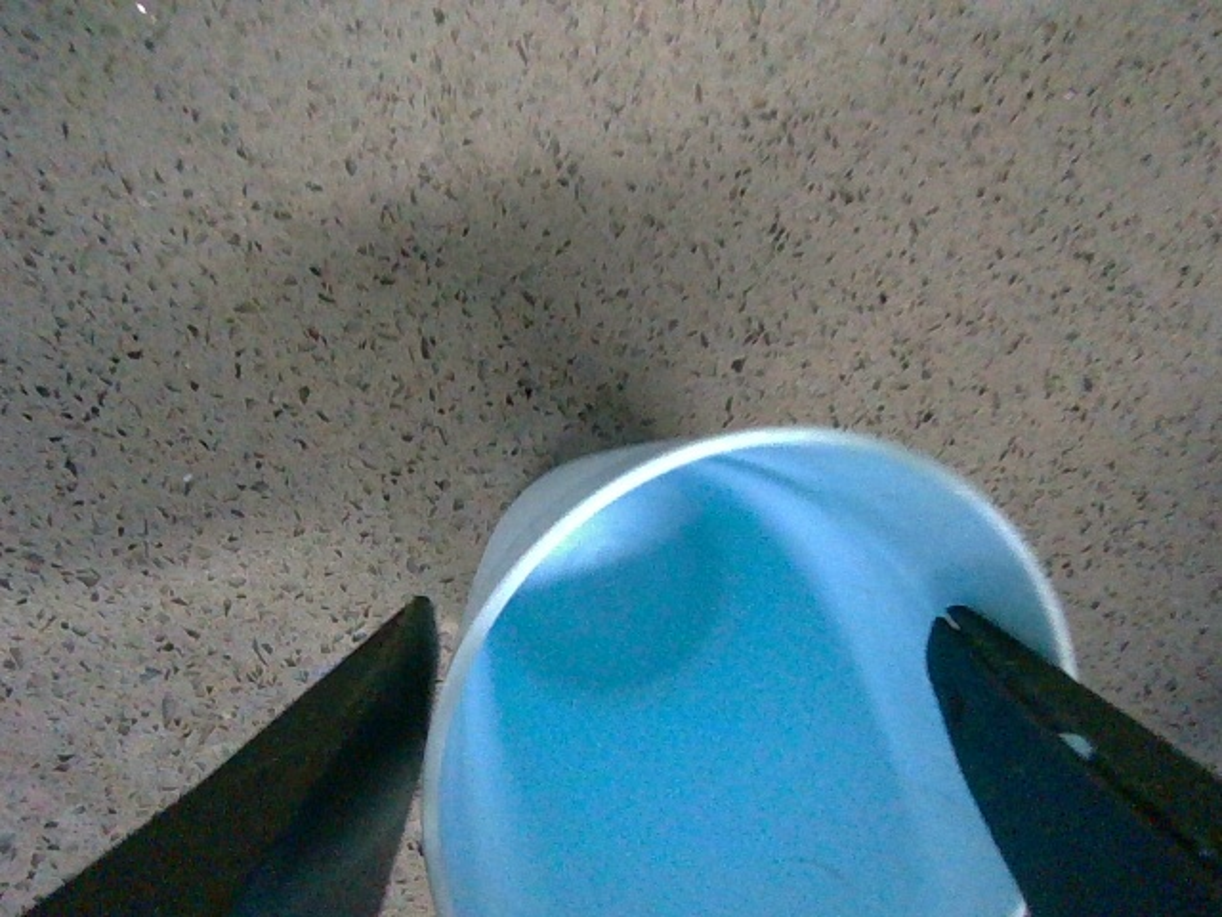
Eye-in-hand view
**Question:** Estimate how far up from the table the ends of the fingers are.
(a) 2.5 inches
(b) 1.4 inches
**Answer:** a

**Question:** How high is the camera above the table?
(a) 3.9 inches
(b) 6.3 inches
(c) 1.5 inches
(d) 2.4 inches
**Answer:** b

